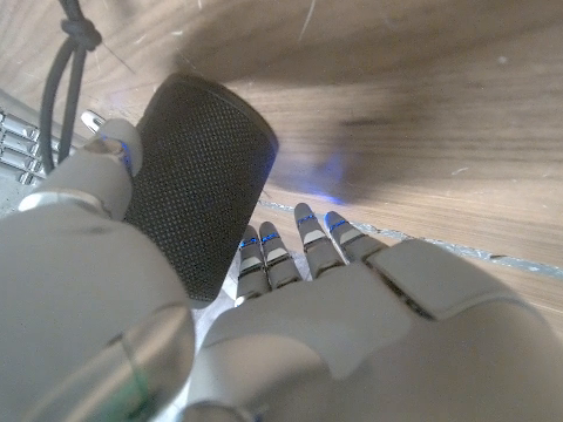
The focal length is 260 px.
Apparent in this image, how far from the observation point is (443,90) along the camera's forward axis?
86 millimetres

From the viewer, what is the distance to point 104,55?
0.528 ft

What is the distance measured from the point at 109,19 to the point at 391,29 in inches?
5.08

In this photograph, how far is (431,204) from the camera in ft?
0.502

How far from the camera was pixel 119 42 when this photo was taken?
5.56 inches

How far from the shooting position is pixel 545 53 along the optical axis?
6.6cm

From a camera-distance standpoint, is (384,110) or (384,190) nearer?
(384,110)

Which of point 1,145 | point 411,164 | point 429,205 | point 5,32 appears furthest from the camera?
point 1,145

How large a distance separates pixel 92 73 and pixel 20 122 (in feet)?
0.925

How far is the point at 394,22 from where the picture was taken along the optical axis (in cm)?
7.5

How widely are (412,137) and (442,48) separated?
4.0 cm

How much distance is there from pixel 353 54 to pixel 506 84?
45mm

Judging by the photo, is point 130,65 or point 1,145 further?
point 1,145

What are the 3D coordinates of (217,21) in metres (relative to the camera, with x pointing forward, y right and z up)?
(0.101, -0.024, 0.066)

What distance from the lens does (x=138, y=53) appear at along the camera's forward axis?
14.2 centimetres

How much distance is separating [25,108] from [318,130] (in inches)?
19.15

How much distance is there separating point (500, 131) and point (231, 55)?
0.106 metres

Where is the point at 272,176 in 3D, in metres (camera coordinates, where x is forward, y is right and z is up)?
(0.221, -0.007, 0.026)

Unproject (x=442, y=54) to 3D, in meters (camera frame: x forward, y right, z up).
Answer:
(0.077, 0.047, 0.041)

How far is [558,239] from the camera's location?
0.131 metres

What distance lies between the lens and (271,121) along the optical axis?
0.146m

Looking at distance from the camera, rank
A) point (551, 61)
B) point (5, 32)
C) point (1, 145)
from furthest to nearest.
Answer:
point (1, 145) → point (5, 32) → point (551, 61)
